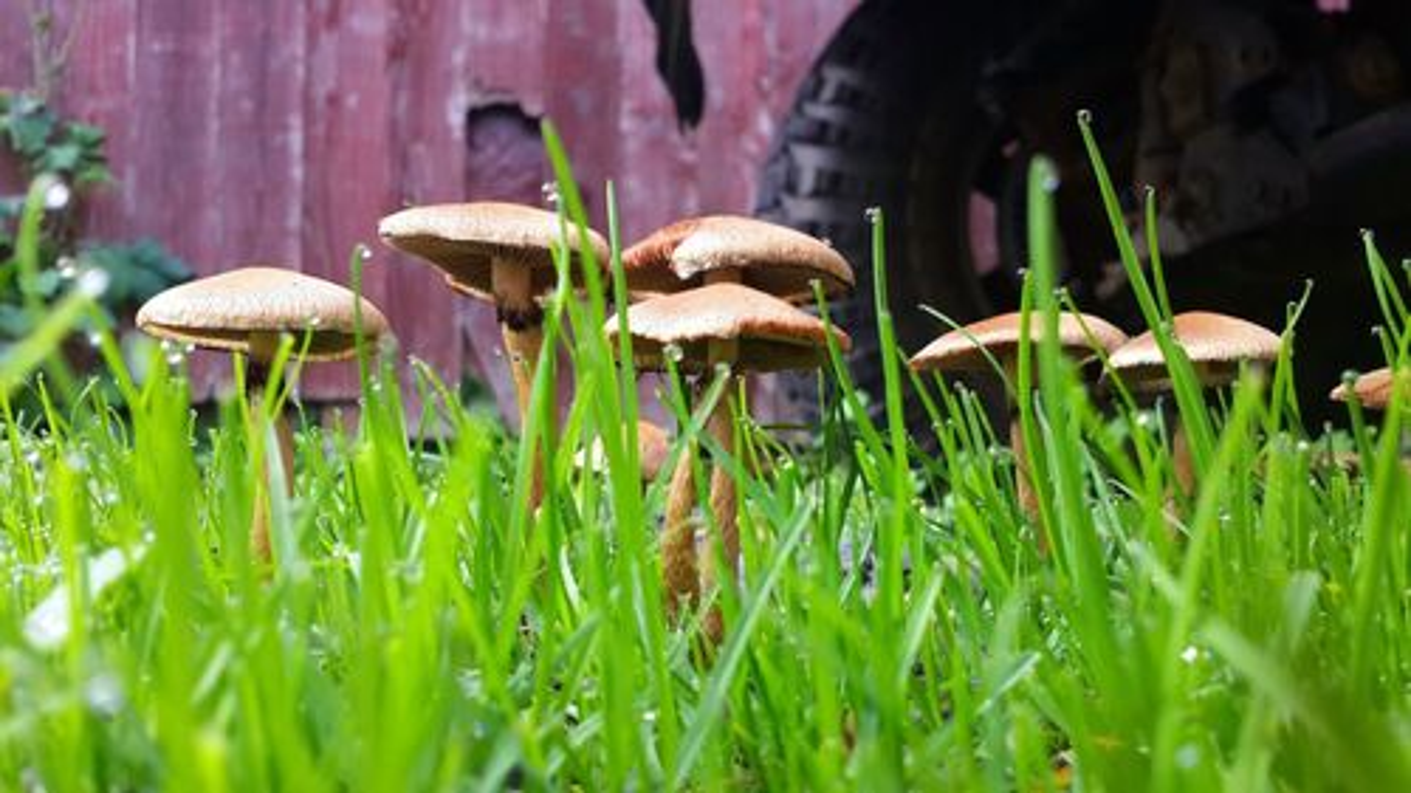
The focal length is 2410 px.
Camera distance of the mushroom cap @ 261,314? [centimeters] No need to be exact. 39
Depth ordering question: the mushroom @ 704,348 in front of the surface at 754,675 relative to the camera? No
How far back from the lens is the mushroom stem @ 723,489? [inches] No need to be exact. 15
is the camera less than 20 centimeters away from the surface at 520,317 No
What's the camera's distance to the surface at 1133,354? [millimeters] 424
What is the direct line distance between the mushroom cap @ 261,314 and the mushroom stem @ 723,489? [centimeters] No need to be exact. 8
